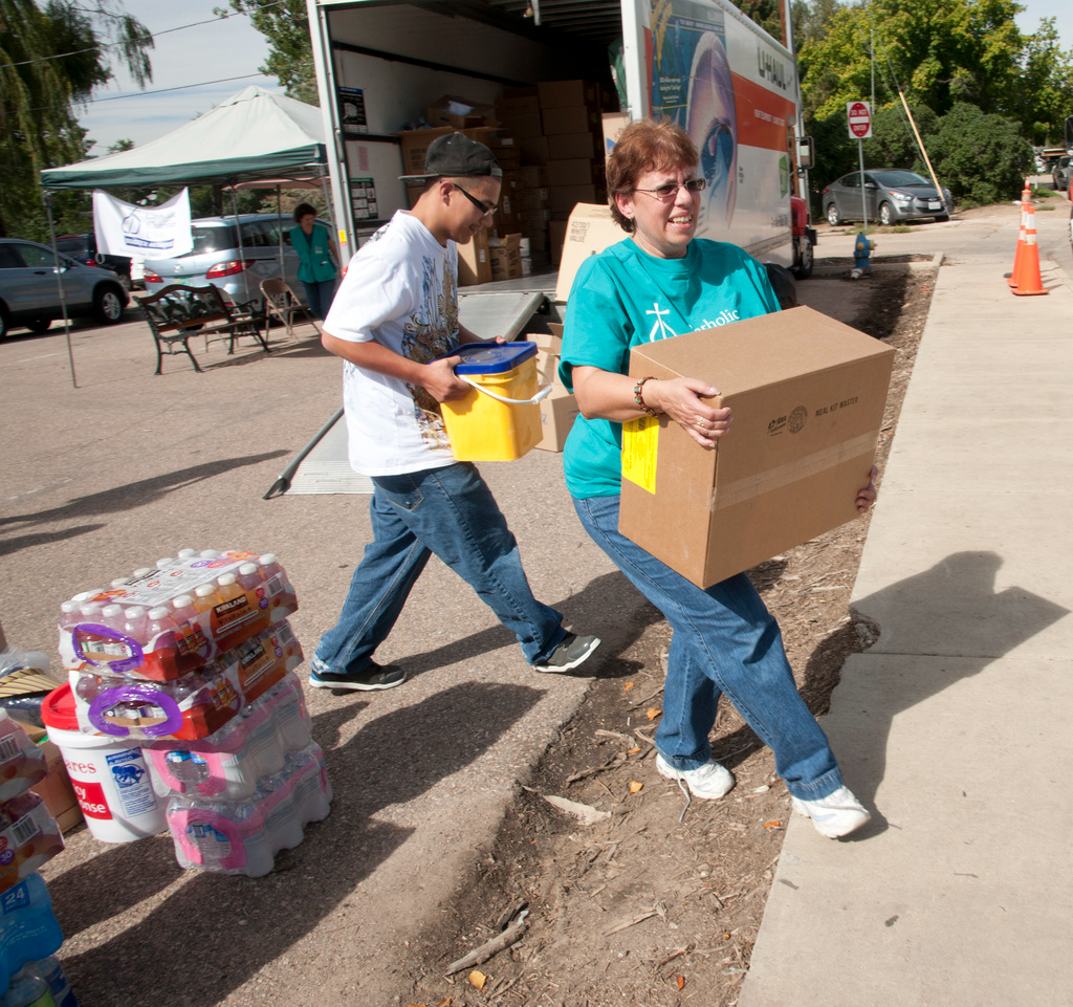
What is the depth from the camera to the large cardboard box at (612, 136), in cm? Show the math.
Edge pixels: (601, 113), (605, 162)
Real size across the line of sight ~ 37.8 cm
Apparent size = sqrt((605 - 601)**2 + (162 - 113)**2) = 49 px
Focal length ~ 960 px
Depth = focal length * real size / apparent size = 960 * 37.8 / 49 = 740.6 cm
